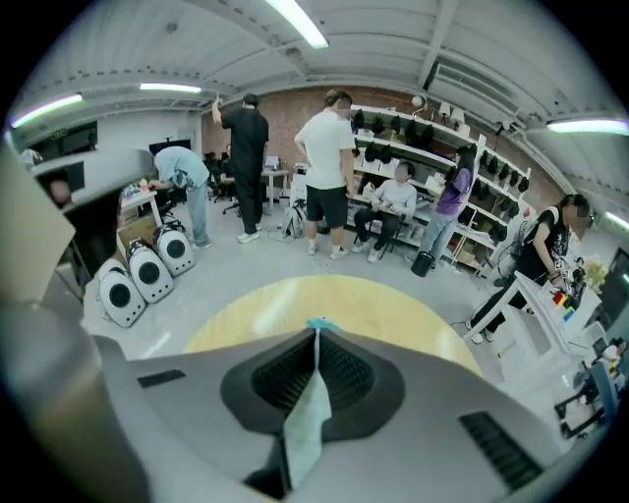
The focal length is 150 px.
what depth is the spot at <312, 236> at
1.77 m

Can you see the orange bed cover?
No

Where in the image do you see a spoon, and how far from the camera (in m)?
I'd need a view that shows the spoon, and this one doesn't.

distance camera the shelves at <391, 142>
1.59 m

